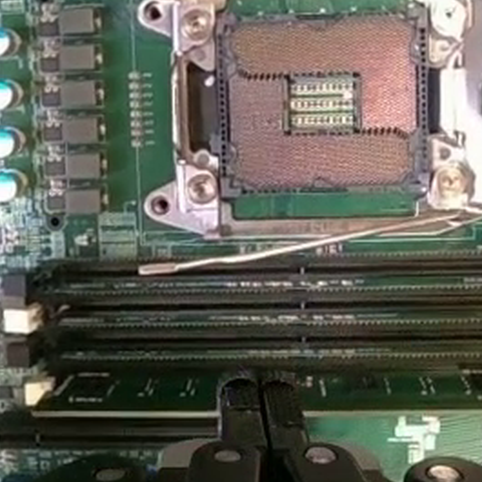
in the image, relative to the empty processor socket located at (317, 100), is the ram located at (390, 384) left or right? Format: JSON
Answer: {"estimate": "right"}
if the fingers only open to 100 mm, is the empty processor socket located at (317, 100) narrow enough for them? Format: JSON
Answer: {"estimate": true}
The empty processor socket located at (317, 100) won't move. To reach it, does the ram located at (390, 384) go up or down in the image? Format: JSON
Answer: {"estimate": "up"}
